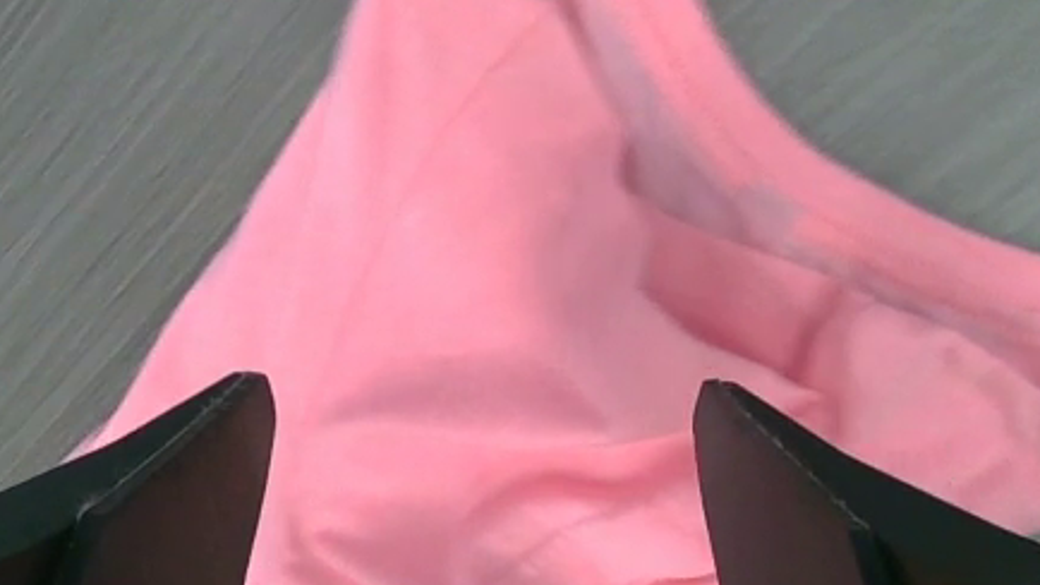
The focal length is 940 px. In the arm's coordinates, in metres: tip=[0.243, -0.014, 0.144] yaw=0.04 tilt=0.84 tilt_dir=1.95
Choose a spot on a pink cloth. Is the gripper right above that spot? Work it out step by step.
Pink cloth: at (535, 216)
Spot straight below the gripper: (643, 311)
Error right in the image ≈ -0.032 m
Error up in the image ≈ 0.027 m
Image right, in the arm's axes = (cos(yaw), sin(yaw)) = (cos(0.04), sin(0.04)) = (0.999, 0.040)
Image up, in the arm's axes = (-sin(yaw), cos(yaw)) = (-0.040, 0.999)
Move = error right × image right + error up × image up = -0.032 × (0.999, 0.040) + 0.027 × (-0.040, 0.999) = (-0.033, 0.026) m
Target = tip + move = (0.243, -0.014) + (-0.033, 0.026) = (0.210, 0.012) m
Distance to move = √((-0.033)² + 0.026²) = 0.042 m
Lined up (within 0.02 m)? 0.042 ≥ 0.02, so no
